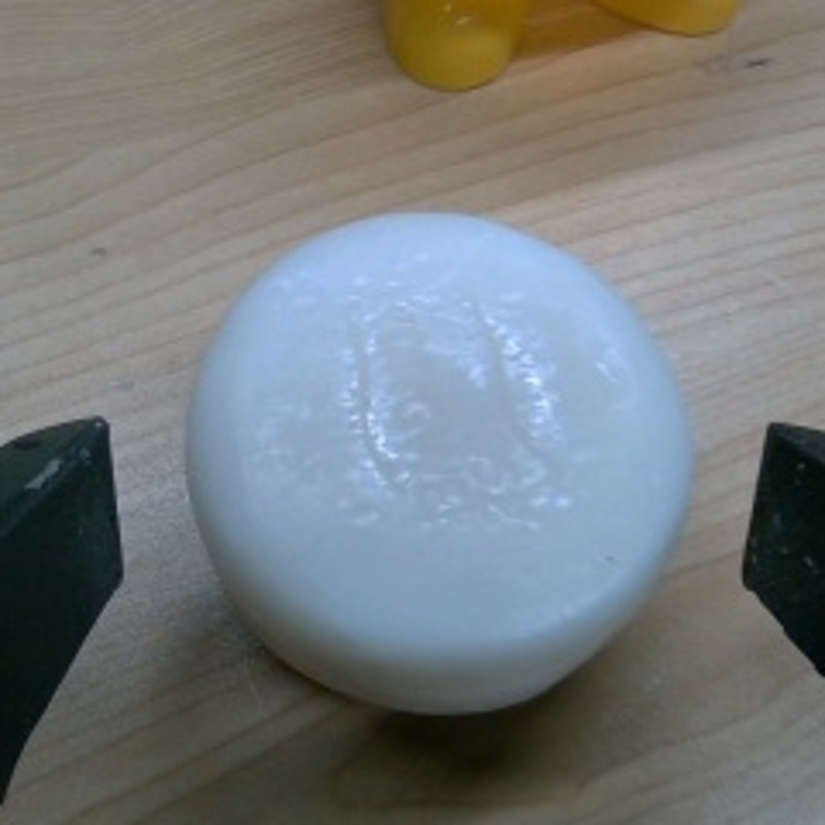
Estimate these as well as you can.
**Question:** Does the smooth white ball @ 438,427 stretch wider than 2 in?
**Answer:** Yes

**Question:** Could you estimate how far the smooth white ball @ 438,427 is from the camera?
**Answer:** Close to 3.5 in.

